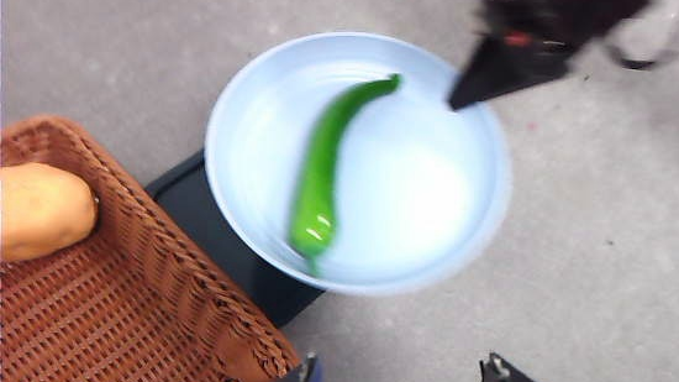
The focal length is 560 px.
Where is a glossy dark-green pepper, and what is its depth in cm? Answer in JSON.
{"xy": [325, 173], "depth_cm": 33.3}
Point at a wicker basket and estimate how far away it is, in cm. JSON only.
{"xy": [112, 335], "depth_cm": 39.6}
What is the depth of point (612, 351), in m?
0.437
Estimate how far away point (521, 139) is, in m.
0.528
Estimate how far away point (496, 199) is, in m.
0.341
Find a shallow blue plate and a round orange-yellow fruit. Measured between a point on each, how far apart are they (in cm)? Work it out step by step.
Shallow blue plate: pixel (419, 199), depth ≈ 34.9 cm
Round orange-yellow fruit: pixel (43, 207), depth ≈ 38.1 cm
Difference across the image ≈ 25.3 cm
Depth difference = 38.1 - 34.9 = 3.2 cm
Distance = sqrt(difference across the image^2 + depth difference^2) = sqrt(25.3^2 + 3.2^2) = 25.5 cm
